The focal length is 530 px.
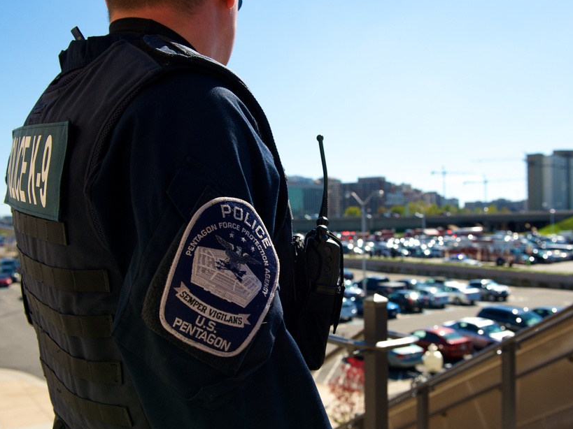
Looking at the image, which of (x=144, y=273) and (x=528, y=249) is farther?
(x=528, y=249)

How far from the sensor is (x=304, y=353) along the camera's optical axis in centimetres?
116

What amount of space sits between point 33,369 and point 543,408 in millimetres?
16220

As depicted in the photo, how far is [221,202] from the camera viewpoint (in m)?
0.81

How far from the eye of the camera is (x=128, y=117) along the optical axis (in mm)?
886

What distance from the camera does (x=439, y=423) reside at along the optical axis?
4.73 m

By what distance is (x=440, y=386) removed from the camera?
14.5 ft

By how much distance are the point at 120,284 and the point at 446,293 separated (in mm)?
27567

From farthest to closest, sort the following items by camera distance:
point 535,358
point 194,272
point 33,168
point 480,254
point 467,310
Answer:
1. point 480,254
2. point 467,310
3. point 535,358
4. point 33,168
5. point 194,272

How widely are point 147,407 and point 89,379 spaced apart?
0.78 ft

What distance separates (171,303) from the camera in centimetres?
80

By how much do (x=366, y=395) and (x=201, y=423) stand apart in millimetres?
1982

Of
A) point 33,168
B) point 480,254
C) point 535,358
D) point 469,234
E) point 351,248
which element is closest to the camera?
point 33,168

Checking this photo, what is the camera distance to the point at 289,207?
3.46 feet

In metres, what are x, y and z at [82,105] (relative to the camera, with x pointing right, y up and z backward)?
(-0.40, 0.21, -1.06)

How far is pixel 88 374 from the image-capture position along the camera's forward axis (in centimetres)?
104

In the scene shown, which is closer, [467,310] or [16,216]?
[16,216]

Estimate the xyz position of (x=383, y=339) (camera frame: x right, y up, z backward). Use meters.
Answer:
(0.47, -0.61, -2.57)

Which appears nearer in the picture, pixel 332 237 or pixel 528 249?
pixel 332 237

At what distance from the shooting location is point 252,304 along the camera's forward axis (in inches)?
32.3

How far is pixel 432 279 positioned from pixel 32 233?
33.4m

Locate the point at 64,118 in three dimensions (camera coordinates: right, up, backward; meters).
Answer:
(-0.45, 0.20, -1.10)

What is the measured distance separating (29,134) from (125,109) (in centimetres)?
49
